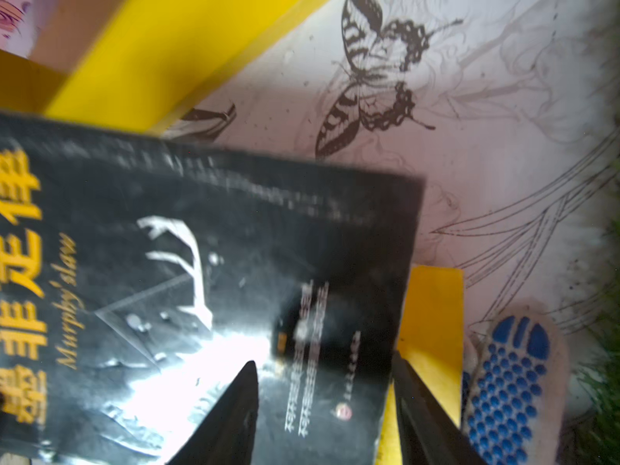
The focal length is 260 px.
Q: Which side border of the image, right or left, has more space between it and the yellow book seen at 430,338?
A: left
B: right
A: A: left
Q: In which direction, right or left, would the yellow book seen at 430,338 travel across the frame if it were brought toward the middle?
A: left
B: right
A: A: left
